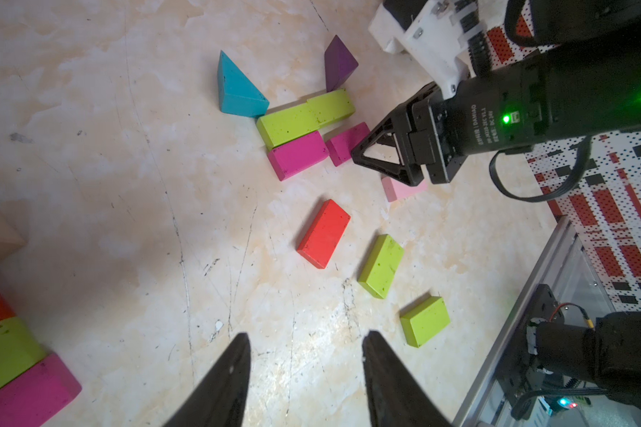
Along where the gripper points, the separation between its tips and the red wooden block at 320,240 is 5.3 inches.
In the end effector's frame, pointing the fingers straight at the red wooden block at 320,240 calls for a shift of 0.5 inches right and 1.7 inches down.
